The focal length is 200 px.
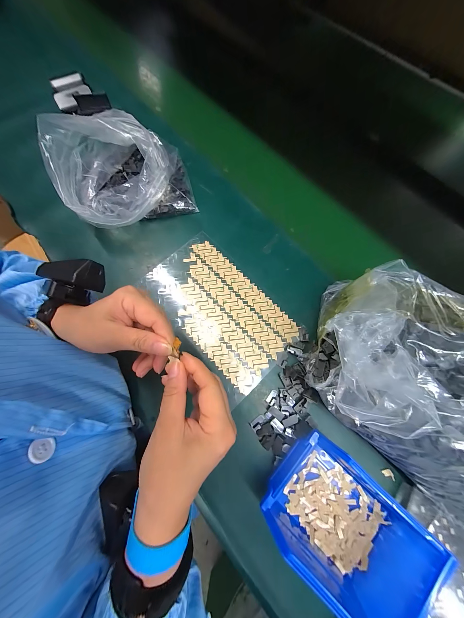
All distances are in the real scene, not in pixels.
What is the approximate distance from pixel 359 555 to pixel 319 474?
86mm

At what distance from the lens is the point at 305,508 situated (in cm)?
24.8

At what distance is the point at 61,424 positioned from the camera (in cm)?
16.6

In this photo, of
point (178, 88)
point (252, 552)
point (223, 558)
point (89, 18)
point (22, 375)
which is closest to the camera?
point (22, 375)

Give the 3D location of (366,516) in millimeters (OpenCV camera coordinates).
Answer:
(162, 251, 246)

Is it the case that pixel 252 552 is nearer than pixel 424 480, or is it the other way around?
pixel 424 480

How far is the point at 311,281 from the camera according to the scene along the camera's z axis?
0.337 meters

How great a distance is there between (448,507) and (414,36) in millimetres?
1467

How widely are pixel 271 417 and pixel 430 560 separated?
0.590 feet

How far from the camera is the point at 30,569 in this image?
145 mm

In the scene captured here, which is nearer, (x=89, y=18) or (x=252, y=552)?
(x=252, y=552)

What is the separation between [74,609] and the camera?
156mm

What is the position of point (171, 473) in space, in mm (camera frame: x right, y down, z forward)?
(-42, 114, 142)

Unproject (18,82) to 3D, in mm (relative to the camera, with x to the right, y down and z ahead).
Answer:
(-476, -506, 455)

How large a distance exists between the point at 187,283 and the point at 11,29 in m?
0.825

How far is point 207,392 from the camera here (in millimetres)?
162

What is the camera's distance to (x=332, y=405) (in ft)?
0.722

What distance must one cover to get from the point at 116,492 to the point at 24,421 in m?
0.105

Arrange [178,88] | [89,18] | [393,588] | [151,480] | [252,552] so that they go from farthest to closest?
[89,18] > [178,88] > [252,552] > [393,588] > [151,480]

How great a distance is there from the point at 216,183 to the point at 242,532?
1.798ft

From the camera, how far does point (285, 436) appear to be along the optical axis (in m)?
0.267

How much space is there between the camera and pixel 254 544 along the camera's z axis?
24.6 centimetres
